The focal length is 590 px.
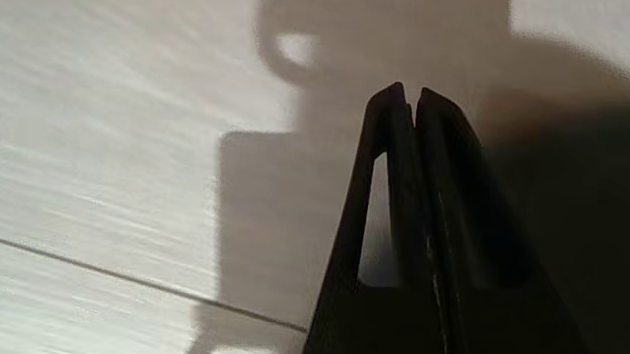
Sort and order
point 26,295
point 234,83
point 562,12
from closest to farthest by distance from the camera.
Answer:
point 562,12
point 234,83
point 26,295

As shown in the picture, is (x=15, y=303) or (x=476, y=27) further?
(x=15, y=303)

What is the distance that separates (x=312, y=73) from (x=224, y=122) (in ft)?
0.089

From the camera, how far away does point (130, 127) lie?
0.164 meters

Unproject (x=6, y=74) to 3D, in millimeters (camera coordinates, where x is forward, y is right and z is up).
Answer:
(171, -85, 29)

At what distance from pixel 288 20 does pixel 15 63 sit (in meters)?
0.079

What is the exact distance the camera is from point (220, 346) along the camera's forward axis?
0.166 metres

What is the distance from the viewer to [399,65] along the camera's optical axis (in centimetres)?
14.5

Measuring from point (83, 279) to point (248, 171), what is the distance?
0.057 metres

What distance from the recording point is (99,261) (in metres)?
0.171

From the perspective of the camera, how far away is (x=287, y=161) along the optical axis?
0.509 feet

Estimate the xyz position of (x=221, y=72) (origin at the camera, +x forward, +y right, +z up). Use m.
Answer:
(0.156, -0.024, 0.028)

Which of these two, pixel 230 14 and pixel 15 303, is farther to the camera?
pixel 15 303

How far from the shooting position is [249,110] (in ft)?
0.512

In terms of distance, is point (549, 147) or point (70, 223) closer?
point (549, 147)

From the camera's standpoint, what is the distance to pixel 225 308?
16.4cm

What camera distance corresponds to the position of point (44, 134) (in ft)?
0.559

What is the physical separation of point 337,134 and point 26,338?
0.107 meters

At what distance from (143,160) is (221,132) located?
0.023m

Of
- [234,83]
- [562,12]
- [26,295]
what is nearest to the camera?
[562,12]

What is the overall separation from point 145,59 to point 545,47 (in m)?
0.104

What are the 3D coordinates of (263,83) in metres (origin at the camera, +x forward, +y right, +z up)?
(0.154, -0.013, 0.025)

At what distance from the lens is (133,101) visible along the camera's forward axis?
0.535 feet
